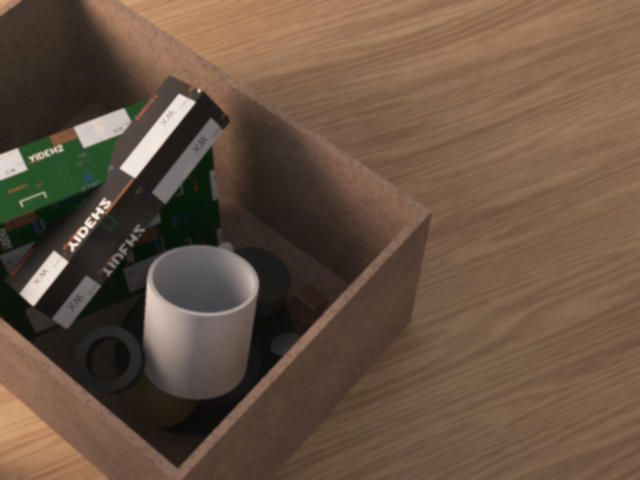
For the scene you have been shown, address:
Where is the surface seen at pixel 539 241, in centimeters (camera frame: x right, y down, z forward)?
(19.5, 0.1, 94.1)

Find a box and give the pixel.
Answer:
(119, 201)

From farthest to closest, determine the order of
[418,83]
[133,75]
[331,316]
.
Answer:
[418,83], [133,75], [331,316]

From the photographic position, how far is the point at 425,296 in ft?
2.984

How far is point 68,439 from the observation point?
0.819 metres

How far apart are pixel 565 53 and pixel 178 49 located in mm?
426

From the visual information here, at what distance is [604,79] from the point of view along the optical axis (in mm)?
1042

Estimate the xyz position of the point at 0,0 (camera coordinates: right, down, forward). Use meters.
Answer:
(-0.327, -0.245, 1.083)

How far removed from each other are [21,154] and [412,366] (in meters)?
0.353

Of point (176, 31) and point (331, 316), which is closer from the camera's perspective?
point (331, 316)

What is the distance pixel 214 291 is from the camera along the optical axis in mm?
799

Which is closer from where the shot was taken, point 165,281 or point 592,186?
point 165,281

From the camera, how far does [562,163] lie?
3.238 ft

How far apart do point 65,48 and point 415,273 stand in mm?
374

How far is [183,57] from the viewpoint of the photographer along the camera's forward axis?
2.728 feet

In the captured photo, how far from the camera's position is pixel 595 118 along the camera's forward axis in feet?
3.333

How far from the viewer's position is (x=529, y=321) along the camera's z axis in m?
0.898

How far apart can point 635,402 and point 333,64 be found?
43.2 cm
